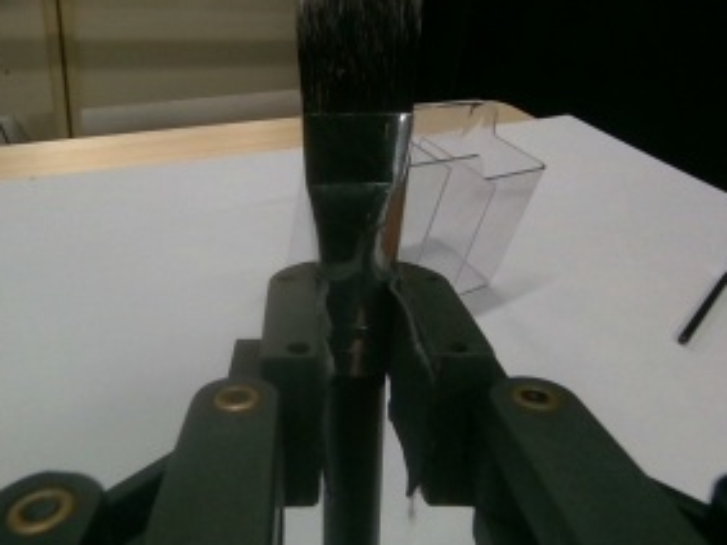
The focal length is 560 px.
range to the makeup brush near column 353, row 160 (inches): 3.1
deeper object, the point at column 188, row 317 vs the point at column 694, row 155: point at column 694, row 155
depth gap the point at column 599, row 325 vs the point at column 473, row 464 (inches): 11.2
